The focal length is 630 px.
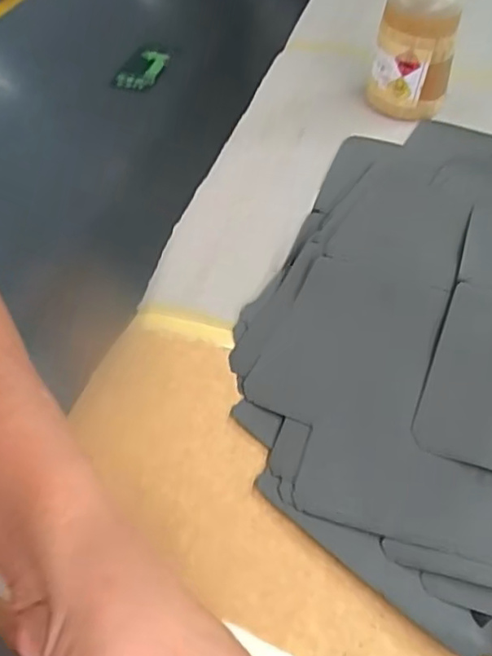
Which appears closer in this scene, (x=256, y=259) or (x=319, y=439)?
(x=319, y=439)

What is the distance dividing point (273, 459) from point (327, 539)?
48 mm

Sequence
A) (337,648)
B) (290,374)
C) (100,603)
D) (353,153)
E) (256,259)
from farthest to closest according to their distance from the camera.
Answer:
1. (353,153)
2. (256,259)
3. (290,374)
4. (337,648)
5. (100,603)

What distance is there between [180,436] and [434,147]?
0.310 metres

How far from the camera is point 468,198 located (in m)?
0.423

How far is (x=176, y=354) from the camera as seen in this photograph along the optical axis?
1.184 ft

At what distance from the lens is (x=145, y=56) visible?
6.778 feet

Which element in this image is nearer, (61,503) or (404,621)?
(61,503)

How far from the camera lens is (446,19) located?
0.457 meters

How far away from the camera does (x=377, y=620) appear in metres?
0.265

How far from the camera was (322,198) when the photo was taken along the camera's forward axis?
0.438 m

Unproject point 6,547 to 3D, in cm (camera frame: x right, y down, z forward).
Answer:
(-8.3, 7.6, 21.8)

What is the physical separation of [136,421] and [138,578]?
13.5cm

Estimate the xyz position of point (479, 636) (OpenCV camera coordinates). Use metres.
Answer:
(0.099, 0.131, 0.259)

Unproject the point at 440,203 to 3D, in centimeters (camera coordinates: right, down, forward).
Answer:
(13.1, -8.4, 41.9)

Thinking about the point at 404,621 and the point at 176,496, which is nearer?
the point at 404,621

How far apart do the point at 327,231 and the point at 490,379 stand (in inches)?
5.84

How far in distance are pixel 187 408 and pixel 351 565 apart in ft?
0.381

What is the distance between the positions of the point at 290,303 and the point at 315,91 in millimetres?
251

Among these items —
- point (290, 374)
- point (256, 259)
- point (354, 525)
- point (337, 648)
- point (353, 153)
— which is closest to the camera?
point (337, 648)

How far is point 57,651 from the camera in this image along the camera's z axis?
191mm

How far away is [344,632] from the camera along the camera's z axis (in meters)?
0.262

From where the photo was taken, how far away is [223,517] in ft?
0.968
